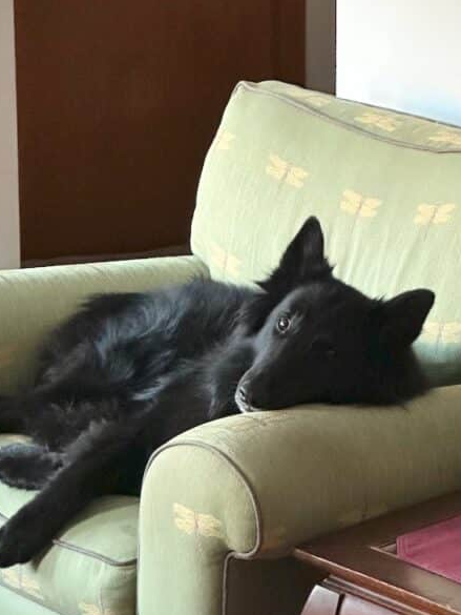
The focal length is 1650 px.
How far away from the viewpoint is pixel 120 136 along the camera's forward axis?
525 cm

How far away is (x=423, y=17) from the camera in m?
3.12

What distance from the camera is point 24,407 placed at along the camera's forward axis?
103 inches

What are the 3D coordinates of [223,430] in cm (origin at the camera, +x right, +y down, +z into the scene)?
(-1, 15, 209)

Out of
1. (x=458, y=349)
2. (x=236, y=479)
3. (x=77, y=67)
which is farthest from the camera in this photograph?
(x=77, y=67)

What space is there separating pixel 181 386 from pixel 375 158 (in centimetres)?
51

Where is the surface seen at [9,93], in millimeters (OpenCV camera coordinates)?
(-617, -600, 4643)

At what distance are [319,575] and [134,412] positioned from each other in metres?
0.48

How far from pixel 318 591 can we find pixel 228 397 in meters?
0.45

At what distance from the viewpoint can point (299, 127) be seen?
9.15ft

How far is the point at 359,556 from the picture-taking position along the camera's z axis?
1.96m

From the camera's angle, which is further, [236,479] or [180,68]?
[180,68]

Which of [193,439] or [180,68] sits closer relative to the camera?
[193,439]

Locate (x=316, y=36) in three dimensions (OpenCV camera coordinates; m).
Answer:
(0.29, -0.90, 5.48)

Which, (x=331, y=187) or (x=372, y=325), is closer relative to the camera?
(x=372, y=325)

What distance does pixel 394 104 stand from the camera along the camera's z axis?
323 centimetres

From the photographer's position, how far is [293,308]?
7.53ft

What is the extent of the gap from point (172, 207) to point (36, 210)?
0.49 meters

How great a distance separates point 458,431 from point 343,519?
0.76 ft

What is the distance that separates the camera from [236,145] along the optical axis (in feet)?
9.44

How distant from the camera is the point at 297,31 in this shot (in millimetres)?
5462

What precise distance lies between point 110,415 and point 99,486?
0.21m

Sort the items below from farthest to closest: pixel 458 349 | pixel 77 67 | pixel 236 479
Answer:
pixel 77 67, pixel 458 349, pixel 236 479
